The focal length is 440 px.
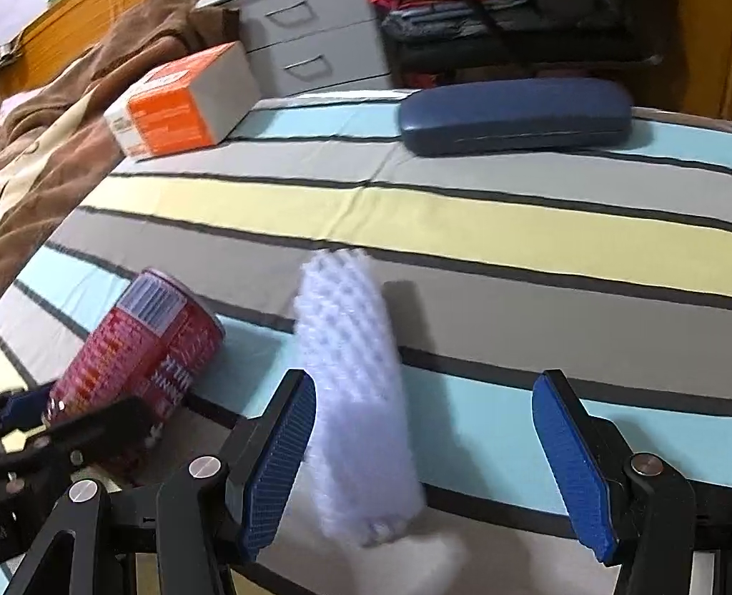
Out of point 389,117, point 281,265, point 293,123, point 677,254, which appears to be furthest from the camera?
point 293,123

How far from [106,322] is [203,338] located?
0.04 m

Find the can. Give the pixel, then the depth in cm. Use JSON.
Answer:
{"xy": [144, 347], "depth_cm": 16.3}

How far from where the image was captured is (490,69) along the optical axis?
2.147 ft

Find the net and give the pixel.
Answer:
(359,390)

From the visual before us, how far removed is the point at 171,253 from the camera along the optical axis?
0.27 m

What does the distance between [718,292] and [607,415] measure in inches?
3.18

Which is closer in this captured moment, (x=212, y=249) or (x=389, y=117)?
(x=212, y=249)

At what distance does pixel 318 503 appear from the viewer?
0.437 ft

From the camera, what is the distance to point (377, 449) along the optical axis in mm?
134

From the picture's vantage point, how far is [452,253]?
203 millimetres

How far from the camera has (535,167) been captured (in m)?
0.23

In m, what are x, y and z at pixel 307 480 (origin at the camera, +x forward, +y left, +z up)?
(0.152, 0.023, -0.067)

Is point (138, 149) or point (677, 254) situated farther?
point (138, 149)

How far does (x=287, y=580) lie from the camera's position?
0.13 metres

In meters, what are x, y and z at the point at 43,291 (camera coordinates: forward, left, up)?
(0.296, 0.272, 0.000)

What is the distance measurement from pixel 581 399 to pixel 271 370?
12.7 cm

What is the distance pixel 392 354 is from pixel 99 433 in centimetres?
11.1

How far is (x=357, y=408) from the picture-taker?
143 mm
